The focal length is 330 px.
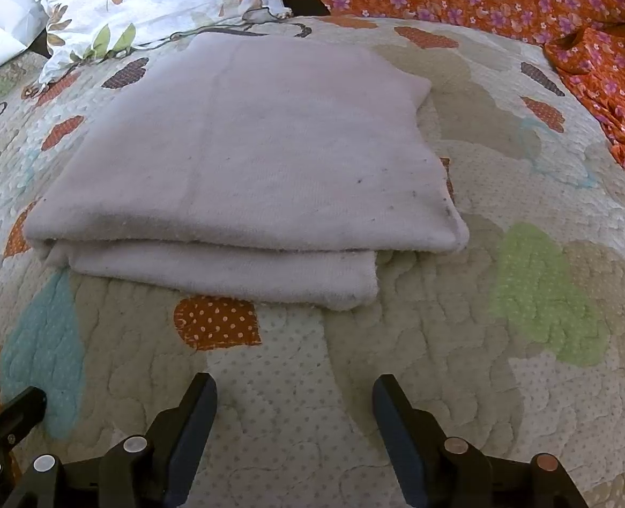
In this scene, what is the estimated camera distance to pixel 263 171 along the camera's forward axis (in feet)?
0.497

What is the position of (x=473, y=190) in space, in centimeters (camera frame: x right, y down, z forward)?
(10.7, -4.5, 19.9)

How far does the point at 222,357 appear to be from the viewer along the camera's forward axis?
0.428ft

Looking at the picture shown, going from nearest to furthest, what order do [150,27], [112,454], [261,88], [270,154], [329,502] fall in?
[112,454] < [329,502] < [270,154] < [261,88] < [150,27]

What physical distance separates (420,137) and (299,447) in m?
0.176

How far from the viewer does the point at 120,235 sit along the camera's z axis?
0.139 meters

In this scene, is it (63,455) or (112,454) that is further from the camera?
(63,455)

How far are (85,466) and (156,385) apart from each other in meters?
0.064

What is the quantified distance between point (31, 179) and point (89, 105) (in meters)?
0.134

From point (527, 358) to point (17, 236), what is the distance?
34.8 cm

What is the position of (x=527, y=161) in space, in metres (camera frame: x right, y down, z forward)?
(0.181, -0.083, 0.227)

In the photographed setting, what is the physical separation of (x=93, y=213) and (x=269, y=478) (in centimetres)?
14.0

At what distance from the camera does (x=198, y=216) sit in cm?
13.5

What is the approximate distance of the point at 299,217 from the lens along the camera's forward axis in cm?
13.9

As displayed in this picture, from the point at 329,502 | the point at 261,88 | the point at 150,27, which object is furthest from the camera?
the point at 150,27

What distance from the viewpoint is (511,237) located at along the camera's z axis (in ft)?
0.575

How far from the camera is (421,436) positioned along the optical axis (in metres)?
0.076

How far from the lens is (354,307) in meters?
0.145

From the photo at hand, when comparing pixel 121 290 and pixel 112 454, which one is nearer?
pixel 112 454

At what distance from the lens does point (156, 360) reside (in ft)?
0.422

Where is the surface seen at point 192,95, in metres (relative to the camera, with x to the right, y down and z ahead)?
(-0.074, -0.102, 0.182)

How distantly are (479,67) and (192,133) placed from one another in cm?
34.6

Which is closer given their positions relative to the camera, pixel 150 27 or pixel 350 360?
pixel 350 360
